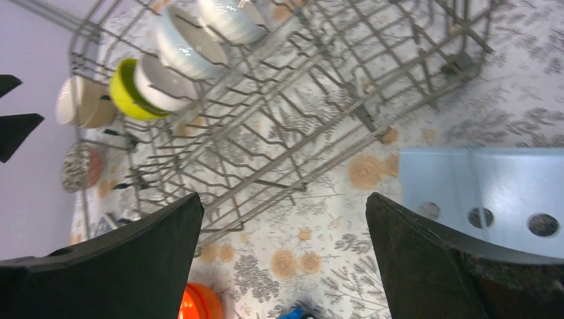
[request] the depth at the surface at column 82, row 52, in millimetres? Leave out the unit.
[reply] 818
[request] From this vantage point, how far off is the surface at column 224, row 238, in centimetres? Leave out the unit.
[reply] 46.7
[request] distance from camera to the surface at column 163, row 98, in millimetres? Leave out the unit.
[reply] 461
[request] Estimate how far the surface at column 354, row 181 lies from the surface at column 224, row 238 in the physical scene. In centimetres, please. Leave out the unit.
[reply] 23.2
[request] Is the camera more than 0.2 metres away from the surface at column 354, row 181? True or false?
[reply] true
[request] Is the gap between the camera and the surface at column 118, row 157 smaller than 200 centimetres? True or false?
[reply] true
